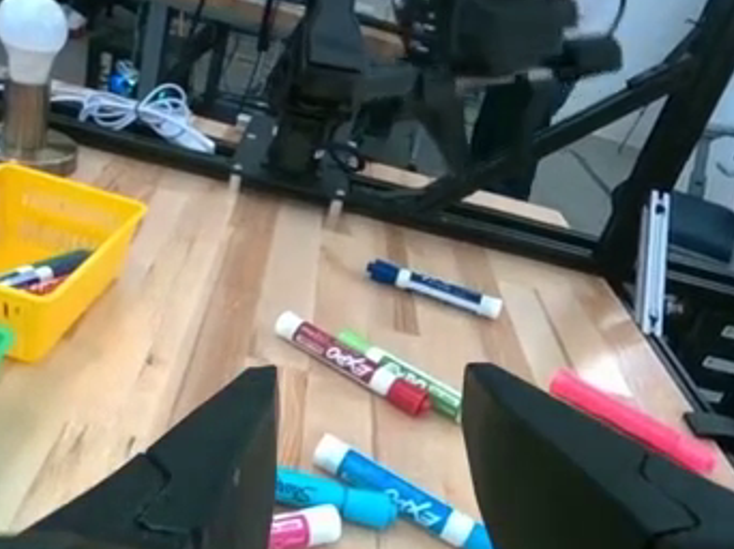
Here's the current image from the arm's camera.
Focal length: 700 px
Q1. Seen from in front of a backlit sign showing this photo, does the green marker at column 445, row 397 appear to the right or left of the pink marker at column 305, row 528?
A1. Right.

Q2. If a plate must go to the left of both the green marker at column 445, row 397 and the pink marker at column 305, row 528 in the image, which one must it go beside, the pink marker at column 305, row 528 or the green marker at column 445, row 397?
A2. The pink marker.

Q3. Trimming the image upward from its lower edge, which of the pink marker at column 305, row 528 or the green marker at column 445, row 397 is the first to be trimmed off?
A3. The pink marker.

